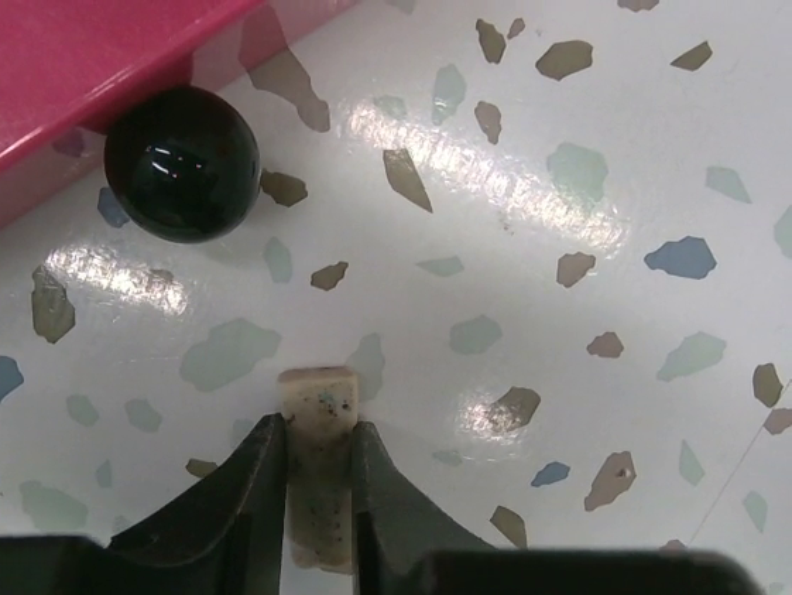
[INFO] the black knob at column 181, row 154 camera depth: 10 centimeters.
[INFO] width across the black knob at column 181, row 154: 3 centimeters.
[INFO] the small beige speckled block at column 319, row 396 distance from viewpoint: 14 centimeters.
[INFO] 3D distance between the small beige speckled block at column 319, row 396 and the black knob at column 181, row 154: 7 centimeters.
